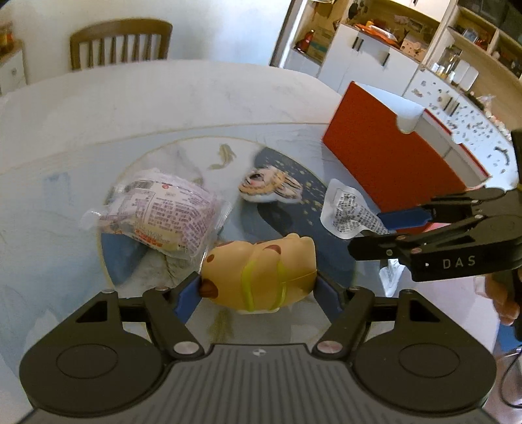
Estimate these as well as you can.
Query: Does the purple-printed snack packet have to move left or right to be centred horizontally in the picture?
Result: right
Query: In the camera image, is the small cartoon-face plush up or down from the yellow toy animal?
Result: up
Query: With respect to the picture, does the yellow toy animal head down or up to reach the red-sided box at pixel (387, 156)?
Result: up
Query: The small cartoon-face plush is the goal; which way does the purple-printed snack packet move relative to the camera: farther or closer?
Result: farther
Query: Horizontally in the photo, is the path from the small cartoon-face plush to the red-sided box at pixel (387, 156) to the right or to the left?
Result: right
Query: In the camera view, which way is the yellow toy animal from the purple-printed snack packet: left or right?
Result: right
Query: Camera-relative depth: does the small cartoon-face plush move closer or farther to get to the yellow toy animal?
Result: closer
